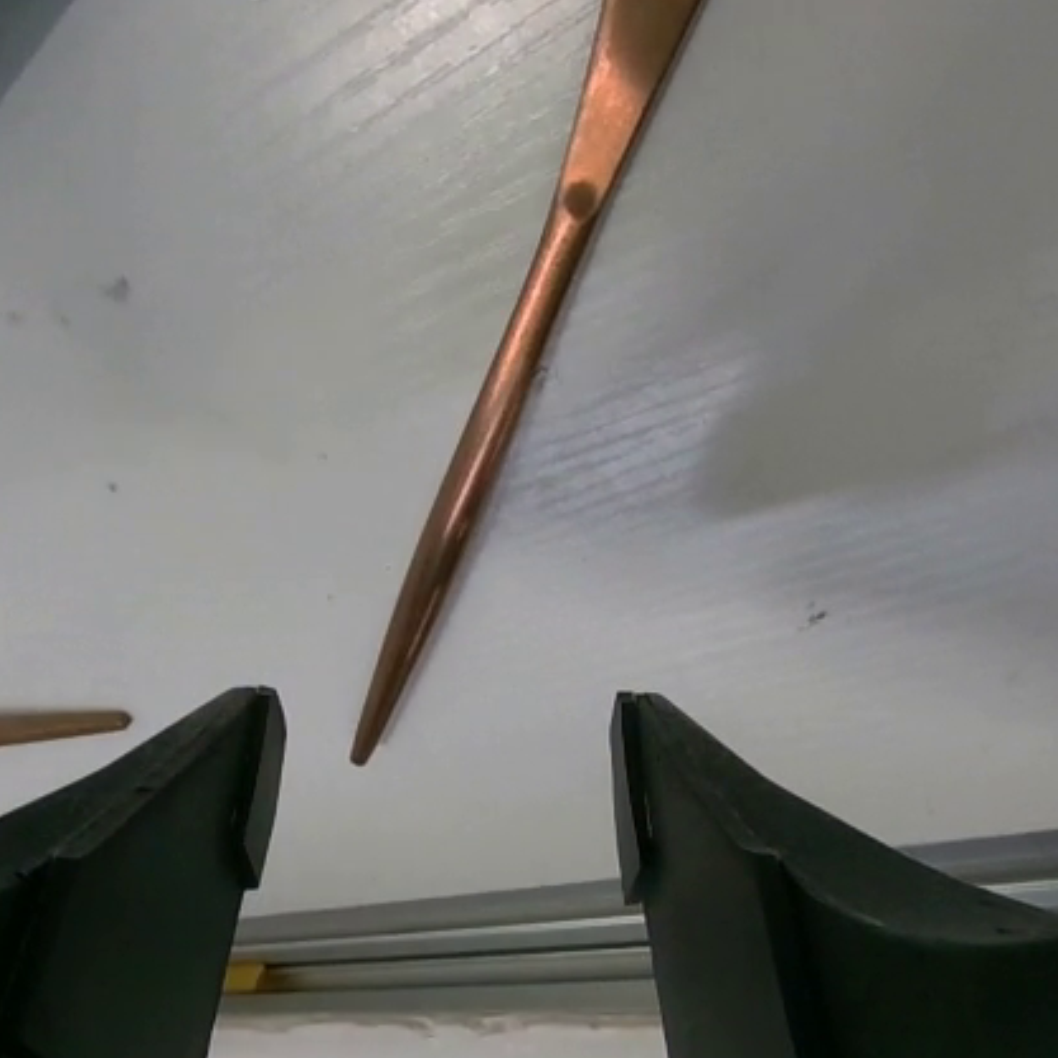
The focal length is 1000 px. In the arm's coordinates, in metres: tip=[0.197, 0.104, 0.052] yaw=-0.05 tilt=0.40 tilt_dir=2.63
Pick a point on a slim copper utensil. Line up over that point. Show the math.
Slim copper utensil: at (643, 24)
Going straight down, the gripper lands at: (534, 550)
Offset right in the picture ≈ 0.012 m
Offset up in the picture ≈ 0.086 m
Picture right, in the arm's axes = (cos(yaw), sin(yaw)) = (cos(-0.05), sin(-0.05)) = (0.999, -0.050)
Picture up, in the arm's axes = (-sin(yaw), cos(yaw)) = (0.050, 0.999)
Move = offset right × picture right + offset up × picture up = 0.012 × (0.999, -0.050) + 0.086 × (0.050, 0.999) = (0.016, 0.085) m
New position = tip + move = (0.197, 0.104) + (0.016, 0.085) = (0.213, 0.189) m
Distance to move = √(0.016² + 0.085²) = 0.086 m
Lined up before the move (within 0.02 m)? 0.086 ≥ 0.02, so no
